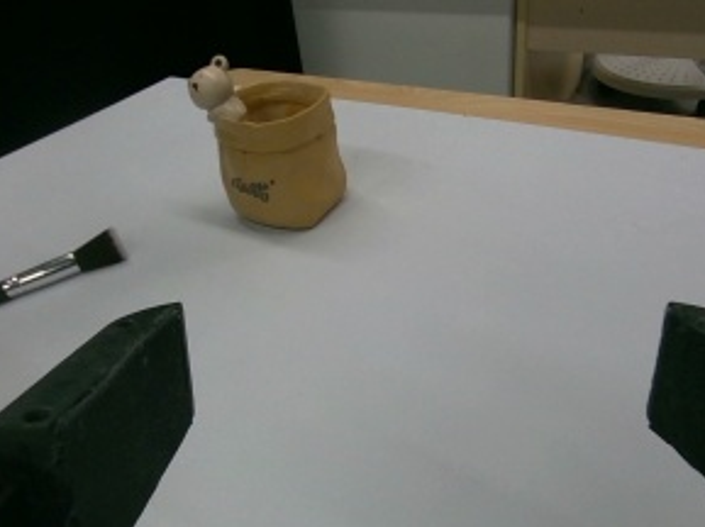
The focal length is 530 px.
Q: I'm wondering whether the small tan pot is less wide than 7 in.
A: Yes.
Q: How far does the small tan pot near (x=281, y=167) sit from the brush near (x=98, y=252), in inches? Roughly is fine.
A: Roughly 5 in.
